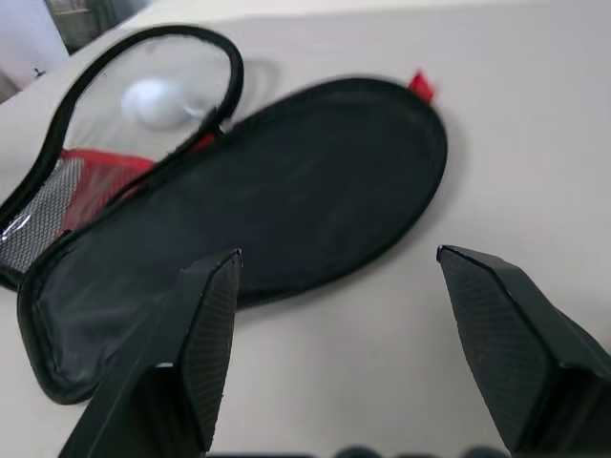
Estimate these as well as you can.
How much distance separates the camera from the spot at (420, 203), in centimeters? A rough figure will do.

18 cm

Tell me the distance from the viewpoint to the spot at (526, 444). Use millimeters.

67 mm

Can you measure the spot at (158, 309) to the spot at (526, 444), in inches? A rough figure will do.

3 in

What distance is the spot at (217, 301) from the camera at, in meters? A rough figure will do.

0.08 m

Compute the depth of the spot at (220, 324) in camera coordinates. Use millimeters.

79 mm

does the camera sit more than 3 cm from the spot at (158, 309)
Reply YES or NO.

YES

